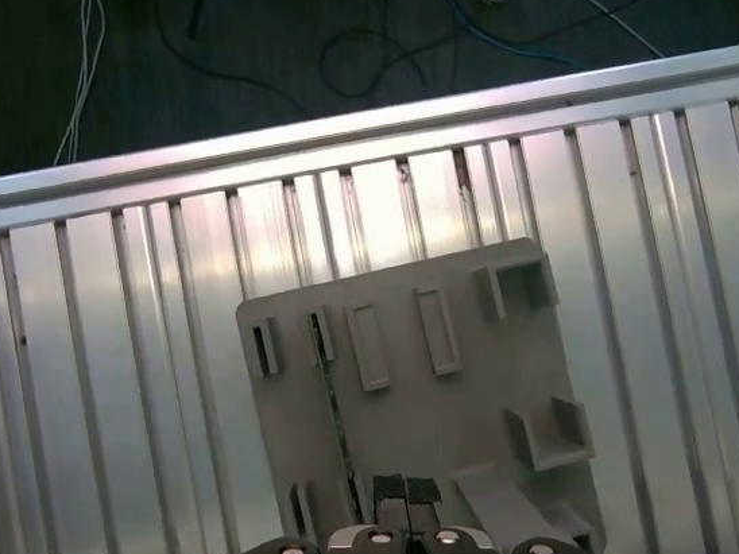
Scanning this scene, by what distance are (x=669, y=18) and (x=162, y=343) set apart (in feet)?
4.56

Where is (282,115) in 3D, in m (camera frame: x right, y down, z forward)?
(-0.196, -0.365, 1.213)

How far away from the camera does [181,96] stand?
1215mm

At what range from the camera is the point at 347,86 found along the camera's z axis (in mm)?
1221

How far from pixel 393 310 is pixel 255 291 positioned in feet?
0.31

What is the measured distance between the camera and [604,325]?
36.5cm

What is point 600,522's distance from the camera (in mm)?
349

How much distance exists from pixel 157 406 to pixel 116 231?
0.12 m

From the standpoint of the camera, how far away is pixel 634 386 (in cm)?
36.1

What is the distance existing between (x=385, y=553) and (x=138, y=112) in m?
1.30

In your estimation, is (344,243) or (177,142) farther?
(177,142)

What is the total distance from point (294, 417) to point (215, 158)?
0.18 m

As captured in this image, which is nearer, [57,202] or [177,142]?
[57,202]

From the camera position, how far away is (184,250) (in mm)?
368

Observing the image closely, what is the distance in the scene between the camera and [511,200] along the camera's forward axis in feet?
1.21

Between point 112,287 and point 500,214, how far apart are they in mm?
270

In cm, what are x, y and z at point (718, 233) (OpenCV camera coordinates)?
(24.2, -3.0, 36.9)

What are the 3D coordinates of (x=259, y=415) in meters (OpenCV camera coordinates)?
(-0.073, 0.092, 0.350)

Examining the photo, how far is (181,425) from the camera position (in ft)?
1.17

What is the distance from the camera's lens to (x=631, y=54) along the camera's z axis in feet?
4.08
